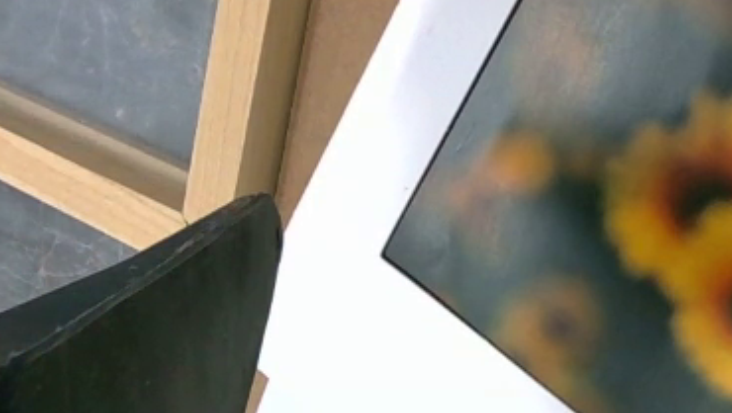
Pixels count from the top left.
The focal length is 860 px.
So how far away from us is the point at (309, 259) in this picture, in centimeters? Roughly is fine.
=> roughly 22 cm
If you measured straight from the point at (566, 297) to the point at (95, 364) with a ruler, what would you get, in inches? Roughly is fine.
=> roughly 4 in
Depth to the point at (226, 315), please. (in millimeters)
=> roughly 131 mm
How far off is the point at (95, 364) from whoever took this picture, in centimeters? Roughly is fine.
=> roughly 10 cm
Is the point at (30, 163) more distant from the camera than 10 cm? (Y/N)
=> Y
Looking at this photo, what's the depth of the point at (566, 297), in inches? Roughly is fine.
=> roughly 7 in
